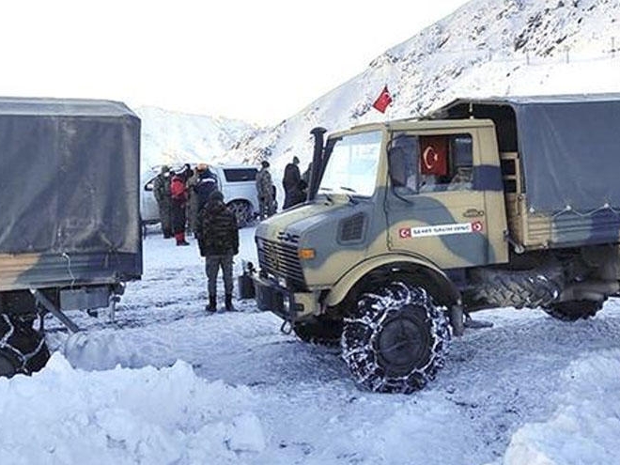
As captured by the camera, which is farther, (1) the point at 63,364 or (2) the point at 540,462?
(1) the point at 63,364

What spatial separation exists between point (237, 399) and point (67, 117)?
2.87 m

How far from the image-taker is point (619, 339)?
836 centimetres

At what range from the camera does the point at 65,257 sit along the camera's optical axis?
672 cm

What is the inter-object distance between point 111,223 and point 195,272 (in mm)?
6599

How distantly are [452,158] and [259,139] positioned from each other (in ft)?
214

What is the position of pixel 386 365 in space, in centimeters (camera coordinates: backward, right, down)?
(-667, 66, 114)

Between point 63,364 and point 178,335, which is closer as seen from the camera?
point 63,364

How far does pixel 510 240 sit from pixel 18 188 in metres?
4.49

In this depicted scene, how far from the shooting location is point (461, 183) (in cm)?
719

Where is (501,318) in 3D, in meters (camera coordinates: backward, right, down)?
(-9.57, 2.35, 1.06)

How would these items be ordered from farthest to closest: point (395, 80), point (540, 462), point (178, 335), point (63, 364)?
point (395, 80)
point (178, 335)
point (63, 364)
point (540, 462)

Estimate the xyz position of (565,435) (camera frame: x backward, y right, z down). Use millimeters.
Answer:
(-5024, 1638, 1303)

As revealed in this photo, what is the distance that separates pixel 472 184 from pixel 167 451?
12.4 ft

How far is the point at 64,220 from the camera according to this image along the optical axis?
6.72m

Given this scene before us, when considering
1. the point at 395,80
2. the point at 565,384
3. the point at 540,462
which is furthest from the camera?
the point at 395,80

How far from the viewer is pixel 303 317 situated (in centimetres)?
685

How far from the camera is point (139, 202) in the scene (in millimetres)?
7121

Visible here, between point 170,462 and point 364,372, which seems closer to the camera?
point 170,462

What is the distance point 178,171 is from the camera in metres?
18.6

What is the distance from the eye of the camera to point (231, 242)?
1038 centimetres

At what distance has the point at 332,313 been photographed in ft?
23.2

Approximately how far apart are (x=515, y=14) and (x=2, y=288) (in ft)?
226
